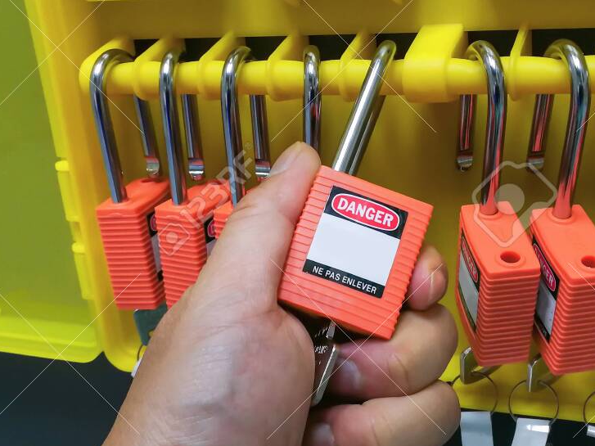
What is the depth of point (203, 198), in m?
0.333
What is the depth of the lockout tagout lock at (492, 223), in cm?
29.9
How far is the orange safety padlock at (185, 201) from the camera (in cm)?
34.2
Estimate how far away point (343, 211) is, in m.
0.268
